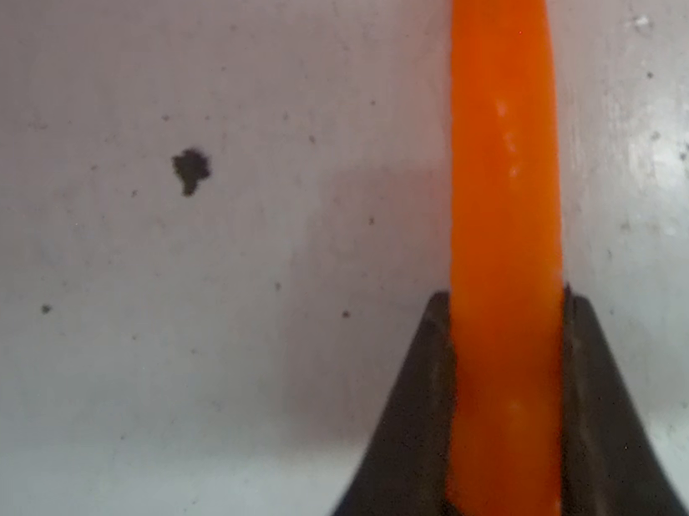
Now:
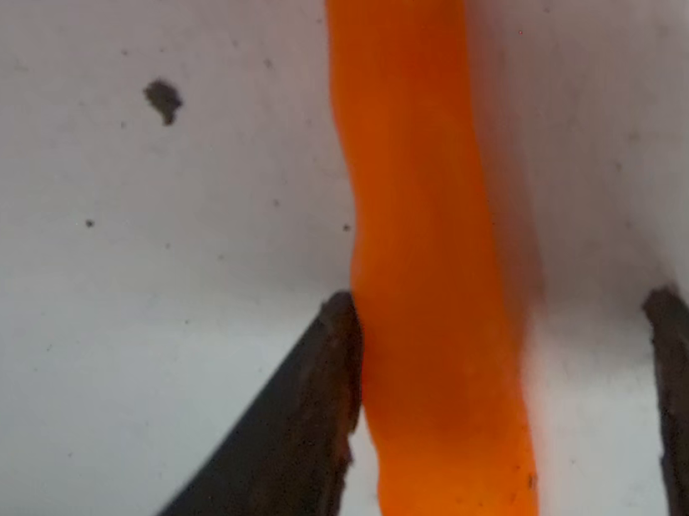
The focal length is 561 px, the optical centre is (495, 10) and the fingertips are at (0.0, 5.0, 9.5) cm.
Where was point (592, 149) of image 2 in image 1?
[590, 238]
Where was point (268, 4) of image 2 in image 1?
[328, 84]
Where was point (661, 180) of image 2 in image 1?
[644, 267]
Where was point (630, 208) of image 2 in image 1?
[616, 292]
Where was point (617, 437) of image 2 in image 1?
out of view
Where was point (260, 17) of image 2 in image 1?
[318, 95]
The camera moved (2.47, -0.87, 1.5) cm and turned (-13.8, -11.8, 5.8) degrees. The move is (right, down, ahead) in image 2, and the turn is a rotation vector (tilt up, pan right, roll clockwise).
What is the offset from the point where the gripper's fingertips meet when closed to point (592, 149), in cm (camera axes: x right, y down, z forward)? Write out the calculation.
Same point in image 1: (590, 238)
Lens distortion: small
Corrected for the turn = (590, 238) rotated by (13.8, 11.8, -5.8) degrees = (721, 84)
Shift in x = 721 − 592 = 129 px
Pixels from centre = 721 − 495 = 226 px
Depth = (focal length × move right − pixels from centre × move ahead) / shift = (561 × 2.47 − 226 × 1.5) / 129 = (1385.67 − 339) / 129 = 1046.67 / 129 = 8.1 cm
Right of the camera = (x − centre x) × depth / focal length = (592 − 495) × 8.1 / 561 = 1.4 cm
Down from the camera = (y − centre y) × depth / focal length = (149 − 10) × 8.1 / 561 = 2.0 cm
From the fingertips = (right, down, depth) − fingertips = (1.4, 2.0, 8.1) − (0.0, 5.0, 9.5) = (1.4, -3.0, -1.4) cm
Is that point where the fingertips would close? no
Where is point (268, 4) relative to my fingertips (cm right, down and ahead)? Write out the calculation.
Same point in image 1: (328, 84)
Lens distortion: small
Corrected for the turn = (328, 84) rotated by (13.8, 11.8, -5.8) degrees = (450, -42)
Shift in x = 450 − 268 = 182 px
Pixels from centre = 450 − 495 = -45 px
Depth = (focal length × move right − pixels from centre × move ahead) / shift = (561 × 2.47 − (-45) × 1.5) / 182 = (1385.67 − (-67.5)) / 182 = 1453.17 / 182 = 8.0 cm
Right of the camera = (x − centre x) × depth / focal length = (268 − 495) × 8.0 / 561 = -3.2 cm
Down from the camera = (y − centre y) × depth / focal length = (4 − 10) × 8.0 / 561 = -0.1 cm
From the fingertips = (right, down, depth) − fingertips = (-3.2, -0.1, 8.0) − (0.0, 5.0, 9.5) = (-3.2, -5.1, -1.5) cm
Is that point where the fingertips would close? no
